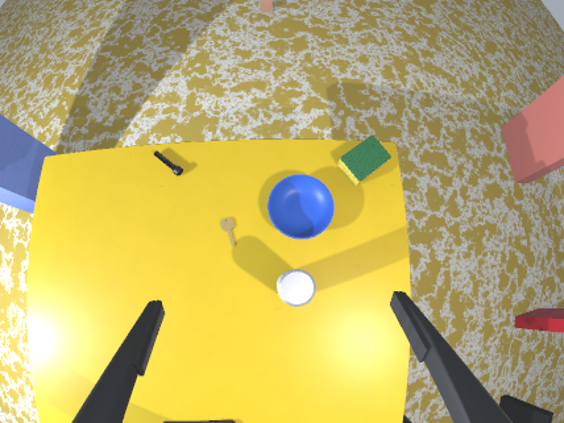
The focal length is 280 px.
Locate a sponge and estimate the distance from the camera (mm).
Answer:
[364, 160], 531 mm

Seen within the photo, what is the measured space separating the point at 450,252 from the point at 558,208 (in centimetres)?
123.7

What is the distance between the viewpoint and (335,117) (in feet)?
4.97

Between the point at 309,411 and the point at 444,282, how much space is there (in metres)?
1.19

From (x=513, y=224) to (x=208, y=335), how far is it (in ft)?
6.17

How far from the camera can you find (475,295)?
1.30 meters

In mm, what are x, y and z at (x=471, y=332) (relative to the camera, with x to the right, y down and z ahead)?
(1075, 677, 1255)

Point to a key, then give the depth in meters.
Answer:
(228, 227), 0.526 meters

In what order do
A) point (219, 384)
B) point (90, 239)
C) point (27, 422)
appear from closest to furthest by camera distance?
point (219, 384) < point (90, 239) < point (27, 422)

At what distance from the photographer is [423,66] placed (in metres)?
1.65

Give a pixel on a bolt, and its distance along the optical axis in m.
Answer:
(169, 164), 0.540 m

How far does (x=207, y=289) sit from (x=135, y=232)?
0.19m

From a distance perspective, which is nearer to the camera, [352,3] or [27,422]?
[27,422]

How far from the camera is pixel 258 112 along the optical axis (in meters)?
1.51

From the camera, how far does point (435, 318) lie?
1.27m

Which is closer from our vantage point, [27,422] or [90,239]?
[90,239]

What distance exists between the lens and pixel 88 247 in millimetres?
508

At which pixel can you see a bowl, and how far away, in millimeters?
(301, 207), 538 millimeters

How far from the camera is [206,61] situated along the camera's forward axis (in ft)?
5.23

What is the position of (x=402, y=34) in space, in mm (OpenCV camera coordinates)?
(931, -1320, 1722)

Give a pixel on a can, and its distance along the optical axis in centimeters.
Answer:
(297, 287), 37.7 centimeters

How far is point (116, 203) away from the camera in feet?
1.75
